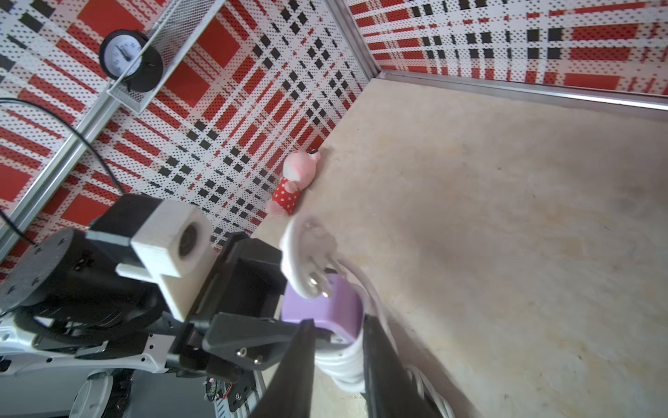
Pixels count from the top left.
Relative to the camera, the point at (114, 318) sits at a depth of 0.191 metres.
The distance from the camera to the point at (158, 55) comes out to 0.442 metres.
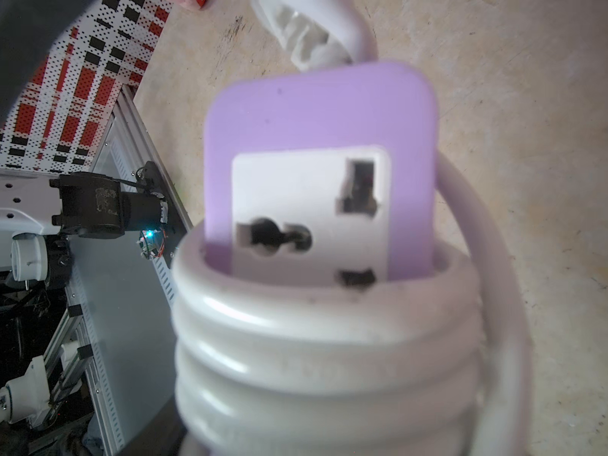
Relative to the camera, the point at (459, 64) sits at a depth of 0.224 metres.
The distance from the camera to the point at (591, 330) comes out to 0.179 metres.
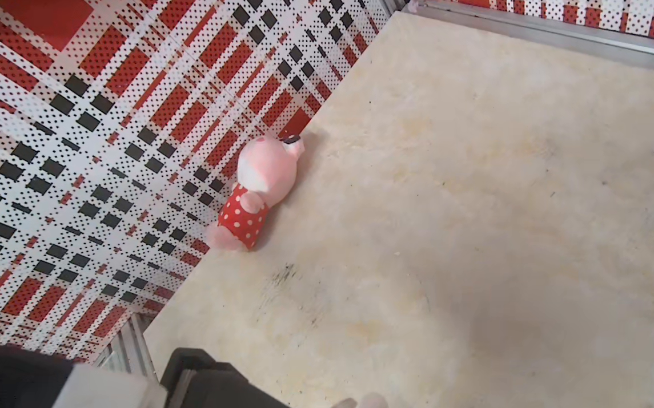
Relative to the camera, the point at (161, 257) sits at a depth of 0.742 metres.
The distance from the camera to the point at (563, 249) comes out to 0.361 metres.
